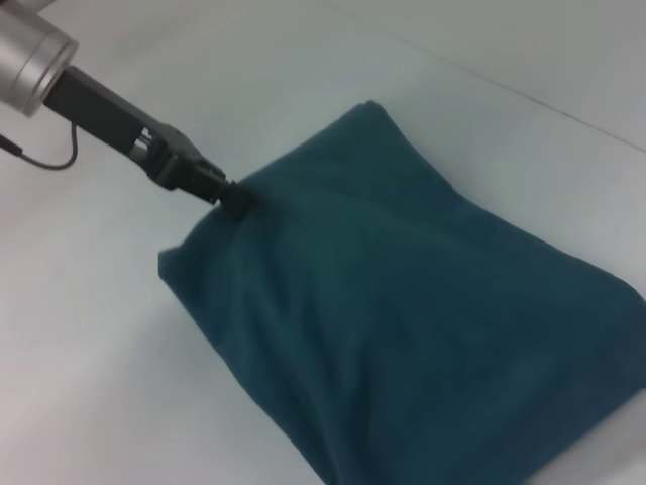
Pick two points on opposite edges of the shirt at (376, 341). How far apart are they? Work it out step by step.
True size ≈ 21.2 cm
Opposite edges: (279, 426), (512, 225)
Size in the image = sqrt((512 - 279)^2 + (426 - 225)^2) = 308 px
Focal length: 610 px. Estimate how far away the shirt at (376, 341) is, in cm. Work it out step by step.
Depth = focal length * true size / size in the image = 610 * 21.2 / 308 = 42.0 cm
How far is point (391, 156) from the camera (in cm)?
50.3
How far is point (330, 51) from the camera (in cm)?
60.6
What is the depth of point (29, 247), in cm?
53.9
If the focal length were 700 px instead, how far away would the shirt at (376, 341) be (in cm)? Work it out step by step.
Depth = focal length * true size / size in the image = 700 * 21.2 / 308 = 48.2 cm
